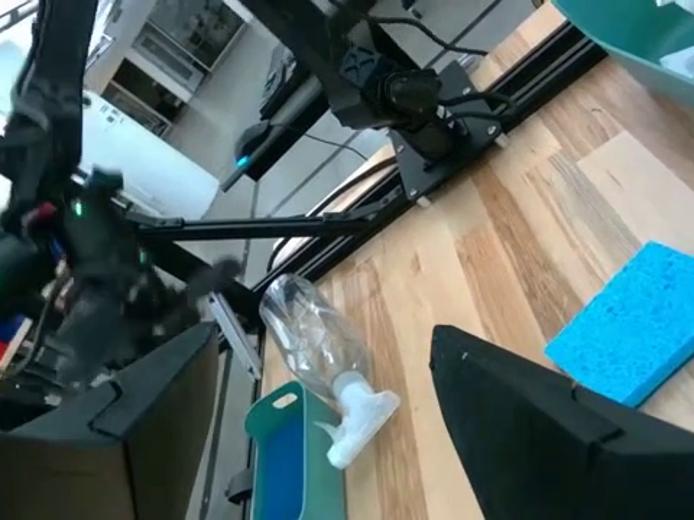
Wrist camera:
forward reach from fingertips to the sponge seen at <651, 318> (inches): 6.4
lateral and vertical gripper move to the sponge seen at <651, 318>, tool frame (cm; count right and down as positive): +21.9, +7.8
